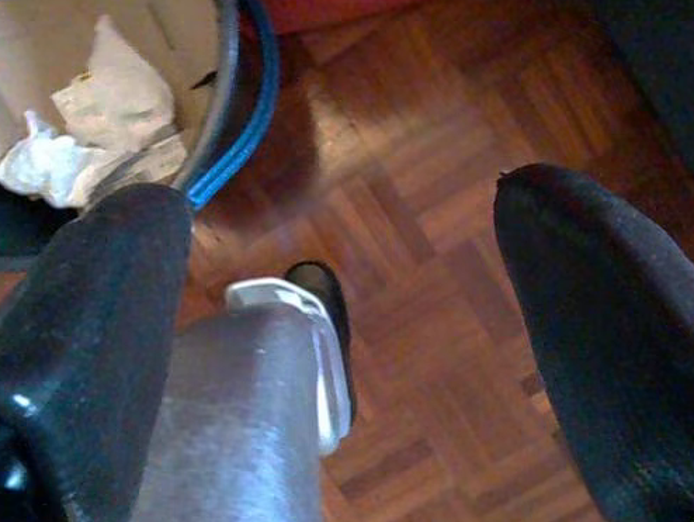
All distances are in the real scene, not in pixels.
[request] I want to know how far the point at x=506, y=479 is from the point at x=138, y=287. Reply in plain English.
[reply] Just about 26.4 in.
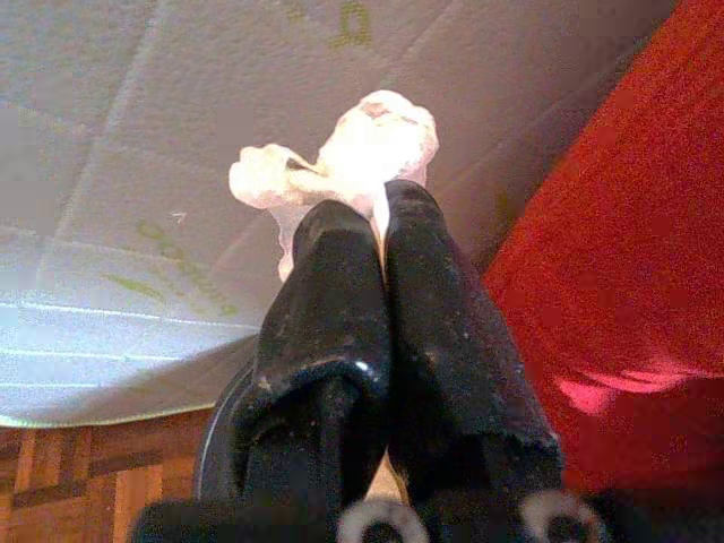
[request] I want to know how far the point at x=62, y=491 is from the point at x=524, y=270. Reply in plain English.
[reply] Just about 31.5 in.
